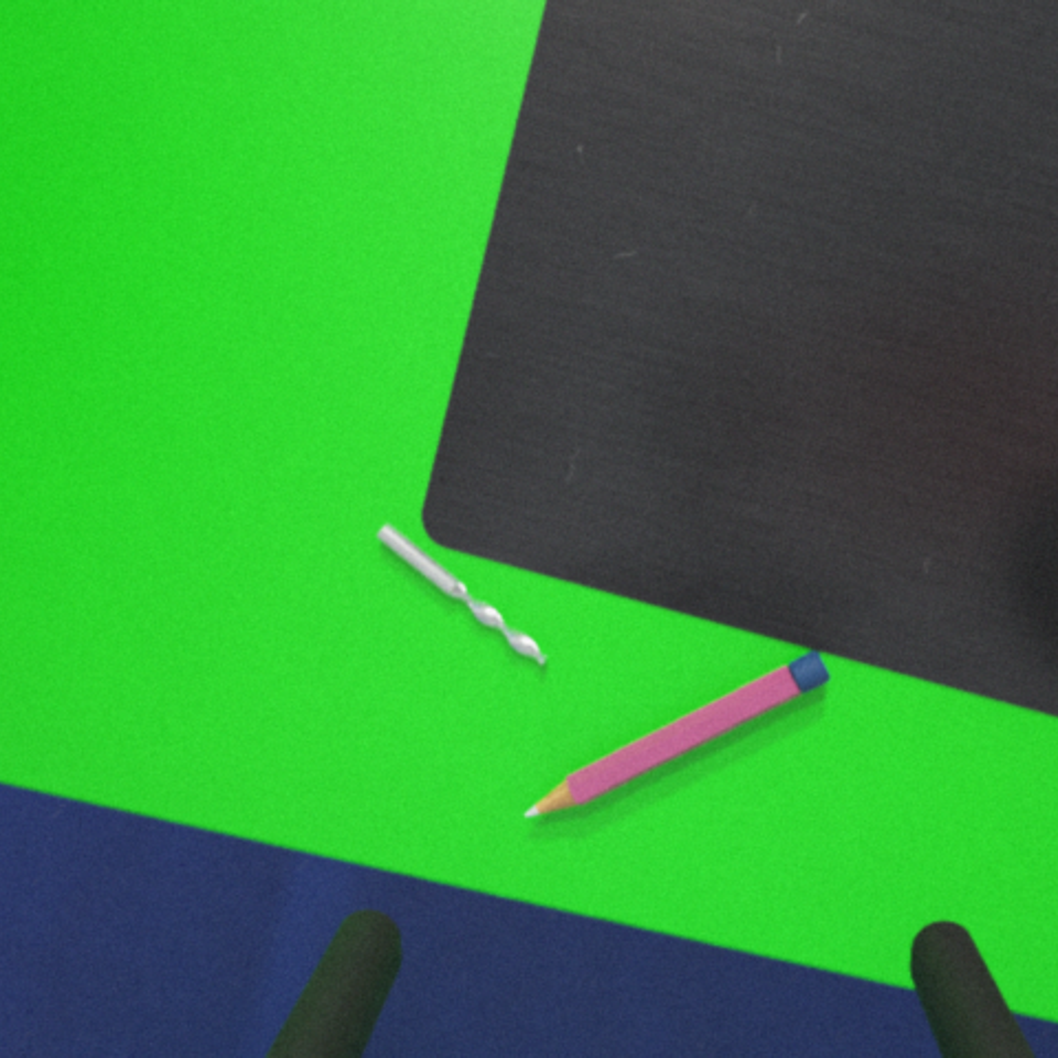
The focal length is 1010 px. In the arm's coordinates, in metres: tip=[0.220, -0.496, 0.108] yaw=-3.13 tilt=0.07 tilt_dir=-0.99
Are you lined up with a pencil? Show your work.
Pencil: pixel (686, 732)
Where the gripper would land: (673, 737)
Gap right in the image ≈ 0.004 m
Gap up in the image ≈ 0.002 m
Image right, in the arm's axes = (cos(yaw), sin(yaw)) = (cos(-3.13), sin(-3.13)) = (-1.000, -0.012)
Image up, in the arm's axes = (-sin(yaw), cos(yaw)) = (0.012, -1.000)
Move = gap right · image right + gap up · image up = 0.004 · (-1.000, -0.012) + 0.002 · (0.012, -1.000) = (-0.004, -0.002) m
New position = tip + move = (0.220, -0.496) + (-0.004, -0.002) = (0.216, -0.498) m
Distance to move = √((-0.004)² + (-0.002)²) = 0.004 m
Lined up (within 0.02 m)? 0.004 < 0.02, so yes
